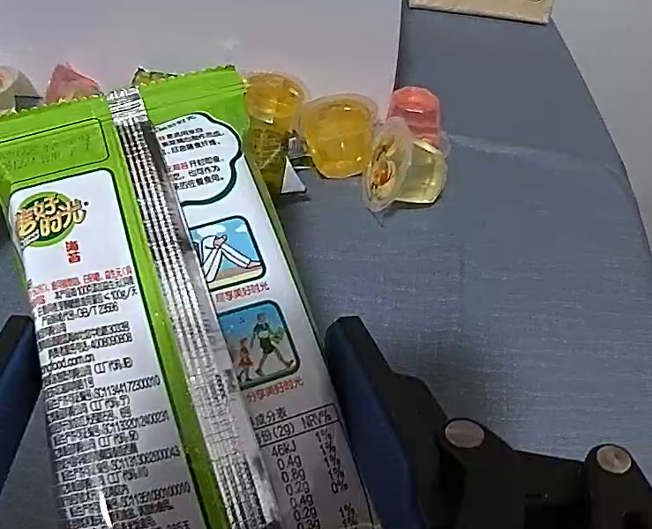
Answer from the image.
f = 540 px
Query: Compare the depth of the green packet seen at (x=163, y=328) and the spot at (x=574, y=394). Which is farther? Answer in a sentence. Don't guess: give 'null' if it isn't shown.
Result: When the green packet seen at (x=163, y=328) and the spot at (x=574, y=394) are compared by camera distance, the farther is the spot at (x=574, y=394).
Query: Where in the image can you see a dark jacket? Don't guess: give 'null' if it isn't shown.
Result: null
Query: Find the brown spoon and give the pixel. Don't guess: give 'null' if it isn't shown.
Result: null
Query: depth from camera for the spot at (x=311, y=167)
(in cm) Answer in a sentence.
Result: Measured from the camera, the spot at (x=311, y=167) is 29.6 cm away.
